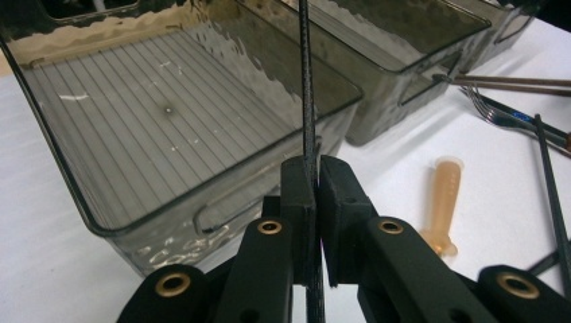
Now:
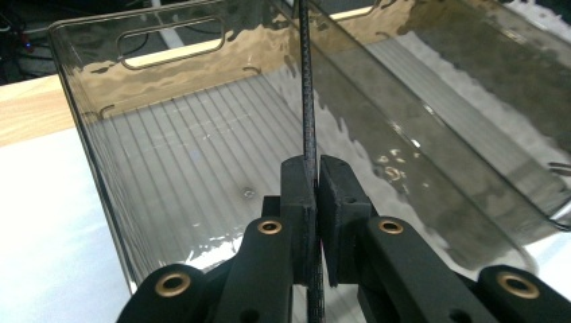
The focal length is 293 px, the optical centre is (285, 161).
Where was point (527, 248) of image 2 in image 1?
[410, 132]
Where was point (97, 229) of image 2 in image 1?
[29, 144]
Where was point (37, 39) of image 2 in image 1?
out of view
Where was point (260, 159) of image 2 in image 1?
[180, 88]
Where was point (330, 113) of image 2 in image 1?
[233, 39]
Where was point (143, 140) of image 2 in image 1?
[73, 82]
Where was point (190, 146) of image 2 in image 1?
[117, 83]
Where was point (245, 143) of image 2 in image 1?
[167, 78]
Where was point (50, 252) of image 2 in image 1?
out of view
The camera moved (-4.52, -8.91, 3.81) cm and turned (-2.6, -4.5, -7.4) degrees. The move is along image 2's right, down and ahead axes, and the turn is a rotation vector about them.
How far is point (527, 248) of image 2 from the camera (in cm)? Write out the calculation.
Match in image 1: (410, 132)
Lens distortion: small
Without the rotation = (410, 132) rotated by (2.6, 4.5, 7.4) degrees = (443, 136)
Disparity in y = 136 − 248 = -112 px
Pixels from centre = 136 − 161 = -25 px
Depth = (focal length × move down − pixels from centre × move ahead) / disparity = (293 × (-8.91) − (-25) × 3.81) / (-112) = (-2610.63 − (-95.25)) / (-112) = -2515.38 / (-112) = 22.5 cm
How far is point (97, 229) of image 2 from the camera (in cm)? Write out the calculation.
Match in image 1: (29, 144)
Lens distortion: small
Without the rotation = (29, 144) rotated by (2.6, 4.5, 7.4) degrees = (70, 102)
Disparity in y = 102 − 229 = -127 px
Pixels from centre = 102 − 161 = -59 px
Depth = (focal length × move down − pixels from centre × move ahead) / disparity = (293 × (-8.91) − (-59) × 3.81) / (-127) = (-2610.63 − (-224.79)) / (-127) = -2385.84 / (-127) = 18.8 cm
